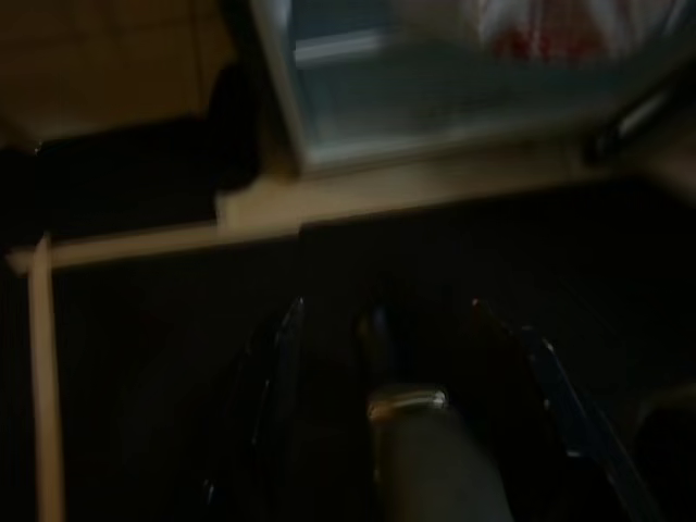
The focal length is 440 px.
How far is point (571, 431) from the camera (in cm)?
6.7
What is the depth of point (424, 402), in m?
0.335
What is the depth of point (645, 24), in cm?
36.4
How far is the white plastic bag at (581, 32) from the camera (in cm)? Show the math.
Actual span ≈ 21.1 cm
Edge pixels: (429, 32), (670, 32)
Span in the image = 670 - 429 = 241 px
Depth = focal length × actual span / span in the image = 440 × 21.1 / 241 = 38.5 cm
